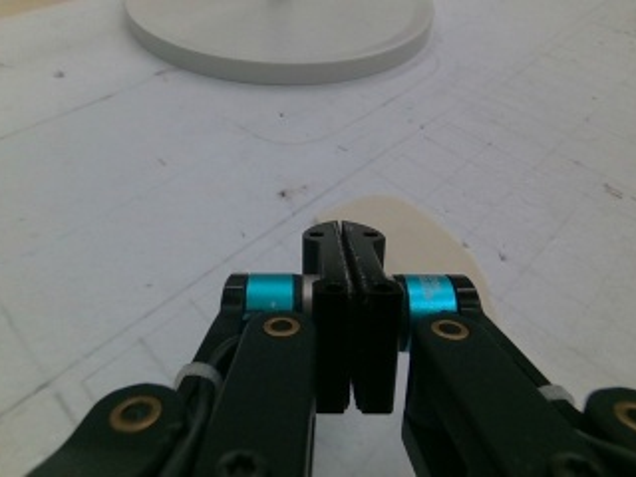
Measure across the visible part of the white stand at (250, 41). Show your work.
True size ≈ 17.9 cm
Edge pixels: (140, 41), (426, 41)
Size in pixels = 426 − 140 = 286 px
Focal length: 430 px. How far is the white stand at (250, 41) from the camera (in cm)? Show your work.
Distance = focal length × true size ÷ size in pixels = 430 × 17.9 ÷ 286 = 26.9 cm
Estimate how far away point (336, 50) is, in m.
0.247
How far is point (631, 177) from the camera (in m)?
0.203
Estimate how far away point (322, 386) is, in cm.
7.8
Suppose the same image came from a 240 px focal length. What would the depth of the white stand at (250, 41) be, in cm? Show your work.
Distance = focal length × true size ÷ size in pixels = 240 × 17.9 ÷ 286 = 15.0 cm
